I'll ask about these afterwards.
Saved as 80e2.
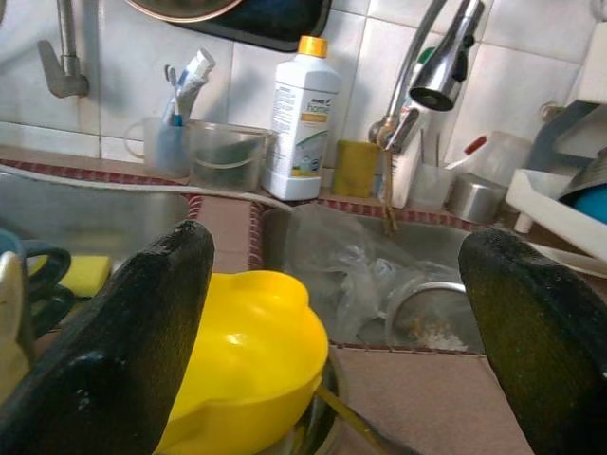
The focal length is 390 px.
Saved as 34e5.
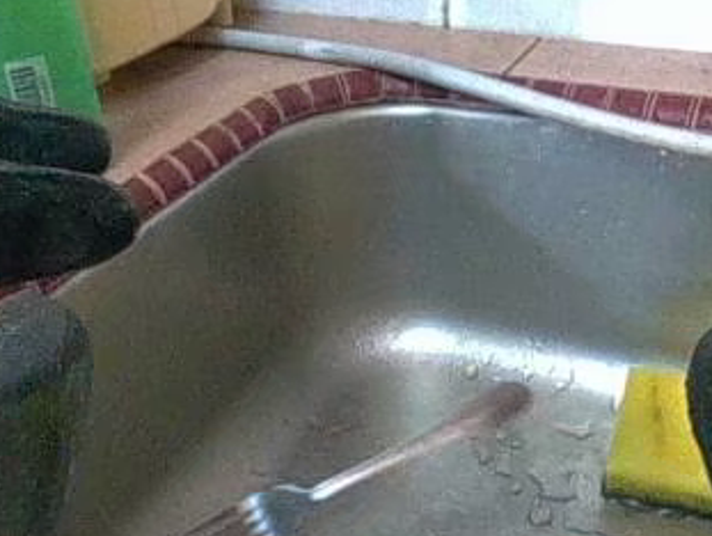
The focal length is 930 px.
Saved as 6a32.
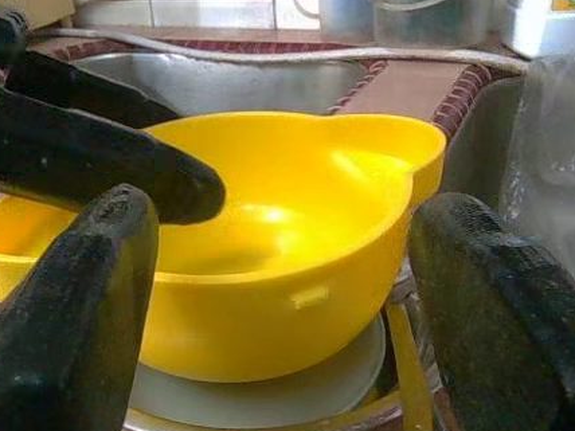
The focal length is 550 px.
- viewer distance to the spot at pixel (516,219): 16.7 in
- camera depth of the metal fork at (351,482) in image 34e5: 17.9 in
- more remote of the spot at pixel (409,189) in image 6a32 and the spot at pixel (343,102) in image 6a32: the spot at pixel (343,102) in image 6a32
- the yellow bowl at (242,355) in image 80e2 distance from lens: 9.0 in
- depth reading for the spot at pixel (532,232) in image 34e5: 18.4 in
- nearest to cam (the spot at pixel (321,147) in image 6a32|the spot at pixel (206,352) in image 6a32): the spot at pixel (206,352) in image 6a32
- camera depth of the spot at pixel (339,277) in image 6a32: 5.5 in
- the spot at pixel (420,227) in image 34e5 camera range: 19.3 in
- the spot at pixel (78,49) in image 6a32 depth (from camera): 26.3 in
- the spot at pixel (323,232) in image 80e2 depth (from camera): 21.7 in
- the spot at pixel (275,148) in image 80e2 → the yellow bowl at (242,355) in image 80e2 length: 15.2 in
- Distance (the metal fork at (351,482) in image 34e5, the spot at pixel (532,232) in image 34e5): 6.1 in
